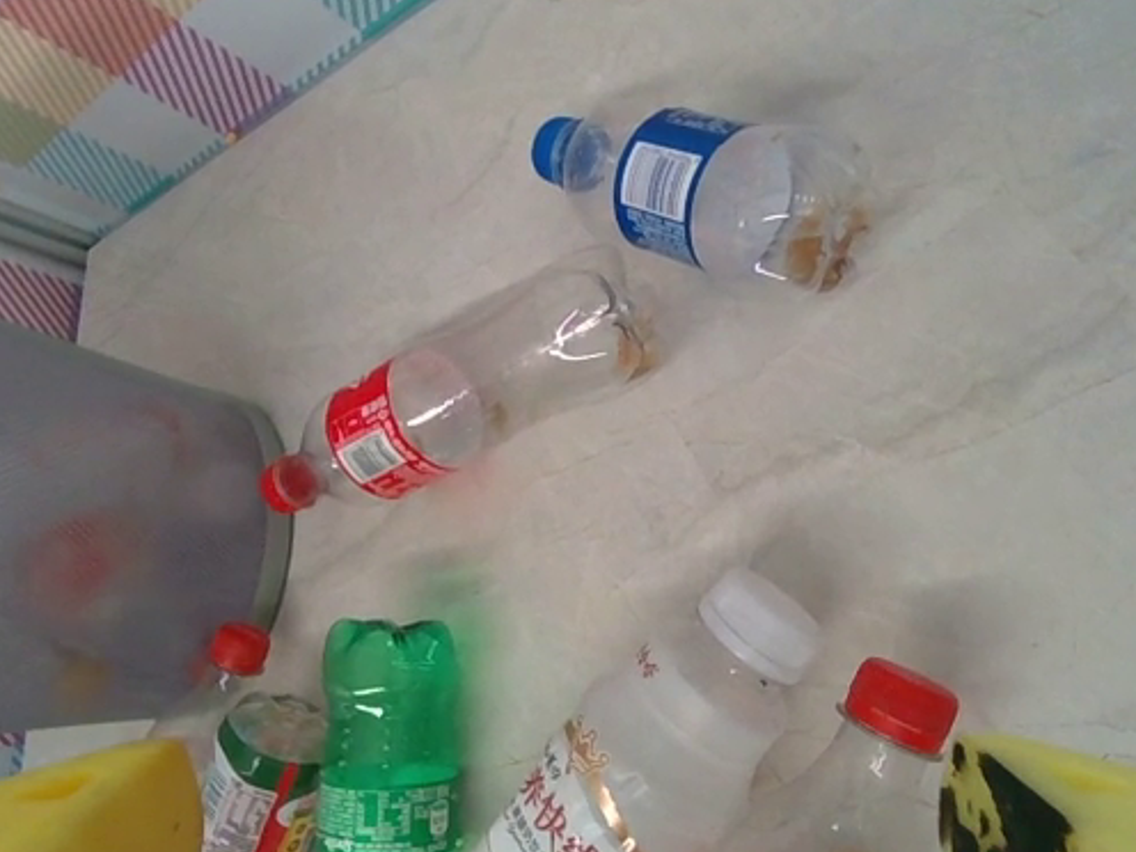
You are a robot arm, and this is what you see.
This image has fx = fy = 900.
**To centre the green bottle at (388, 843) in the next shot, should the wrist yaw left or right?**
left

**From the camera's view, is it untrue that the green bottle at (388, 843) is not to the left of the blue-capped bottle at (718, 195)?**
yes

